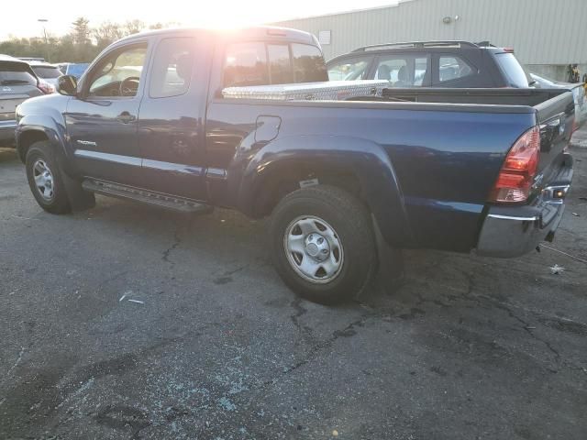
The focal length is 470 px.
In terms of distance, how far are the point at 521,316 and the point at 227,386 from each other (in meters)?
2.07

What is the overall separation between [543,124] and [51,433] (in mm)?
3055

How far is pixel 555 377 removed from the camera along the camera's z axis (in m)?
2.63

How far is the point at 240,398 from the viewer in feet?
8.18

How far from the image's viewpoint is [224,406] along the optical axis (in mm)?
2436

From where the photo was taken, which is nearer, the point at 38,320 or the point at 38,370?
the point at 38,370

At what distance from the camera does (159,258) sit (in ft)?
14.3

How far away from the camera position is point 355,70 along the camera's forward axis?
25.0ft

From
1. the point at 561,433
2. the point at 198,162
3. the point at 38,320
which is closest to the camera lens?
the point at 561,433

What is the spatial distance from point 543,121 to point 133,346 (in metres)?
2.80

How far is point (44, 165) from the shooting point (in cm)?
542

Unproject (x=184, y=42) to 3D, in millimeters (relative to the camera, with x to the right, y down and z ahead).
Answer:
(-918, -1499, 3979)

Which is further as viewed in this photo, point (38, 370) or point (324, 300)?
point (324, 300)

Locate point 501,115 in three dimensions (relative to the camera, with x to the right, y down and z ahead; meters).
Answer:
(1.11, -0.56, 2.53)

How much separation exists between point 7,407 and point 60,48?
51.2 m

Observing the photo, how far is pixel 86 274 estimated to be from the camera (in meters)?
4.02

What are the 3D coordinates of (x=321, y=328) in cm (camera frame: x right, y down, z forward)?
(19, 73, 315)

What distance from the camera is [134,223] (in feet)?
17.5

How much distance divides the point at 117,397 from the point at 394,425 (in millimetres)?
1445

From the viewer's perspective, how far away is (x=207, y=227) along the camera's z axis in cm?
513

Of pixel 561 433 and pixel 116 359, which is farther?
pixel 116 359

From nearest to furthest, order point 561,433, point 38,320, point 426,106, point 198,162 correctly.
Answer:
1. point 561,433
2. point 426,106
3. point 38,320
4. point 198,162

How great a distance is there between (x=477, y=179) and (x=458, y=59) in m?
4.52
